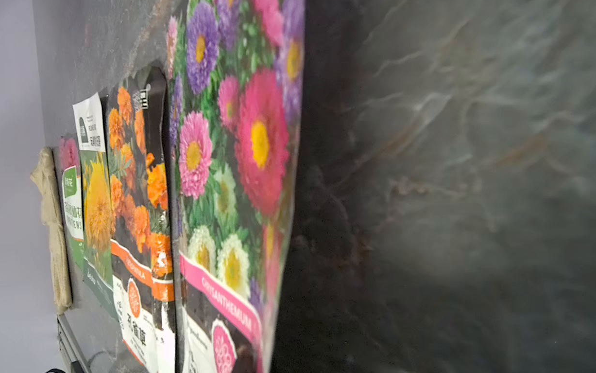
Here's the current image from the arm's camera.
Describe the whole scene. Several packets printed with colourful flowers lie in a row on a dark grey, marbled surface, with the nearest one showing pink, purple and white blooms. A tan, cloth-like bundle lies at the far end of the row. A plain pale grey area is visible beyond the surface.
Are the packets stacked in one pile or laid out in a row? They are laid out in a row.
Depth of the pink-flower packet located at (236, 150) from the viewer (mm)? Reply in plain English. 102 millimetres, roughly.
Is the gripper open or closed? Can't tell; the gripper isn't clearly visible.
